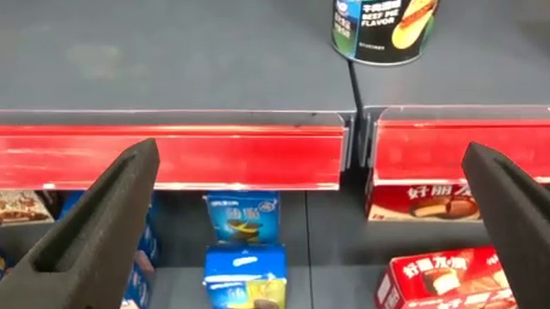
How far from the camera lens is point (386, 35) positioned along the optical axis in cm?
24.0

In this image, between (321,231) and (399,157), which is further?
(321,231)

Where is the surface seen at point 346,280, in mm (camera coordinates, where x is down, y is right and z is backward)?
(191, 108, -592)

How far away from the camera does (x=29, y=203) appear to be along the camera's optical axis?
0.617 metres

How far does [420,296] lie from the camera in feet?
1.501

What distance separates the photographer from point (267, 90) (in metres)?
0.244

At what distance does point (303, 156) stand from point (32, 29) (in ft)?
0.726

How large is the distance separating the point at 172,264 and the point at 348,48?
0.468 meters

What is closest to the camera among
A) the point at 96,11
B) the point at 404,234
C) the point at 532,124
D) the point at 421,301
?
the point at 532,124

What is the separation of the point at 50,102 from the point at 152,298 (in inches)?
16.15

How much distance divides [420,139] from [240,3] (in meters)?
0.177

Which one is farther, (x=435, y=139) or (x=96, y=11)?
(x=96, y=11)

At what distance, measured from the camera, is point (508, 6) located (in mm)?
299

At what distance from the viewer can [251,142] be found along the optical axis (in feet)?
0.772

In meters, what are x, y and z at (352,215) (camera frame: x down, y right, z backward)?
(0.103, 0.130, -0.660)

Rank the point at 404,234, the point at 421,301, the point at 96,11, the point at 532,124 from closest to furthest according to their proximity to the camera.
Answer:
the point at 532,124, the point at 96,11, the point at 421,301, the point at 404,234

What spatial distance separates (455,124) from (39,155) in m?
0.247

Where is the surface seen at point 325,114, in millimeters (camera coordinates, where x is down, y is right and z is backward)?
(-23, 30, -232)

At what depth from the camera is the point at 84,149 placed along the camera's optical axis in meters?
0.238

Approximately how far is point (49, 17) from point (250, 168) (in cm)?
19.9

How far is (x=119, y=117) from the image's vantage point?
237 millimetres

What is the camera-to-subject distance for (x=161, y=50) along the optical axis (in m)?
0.274
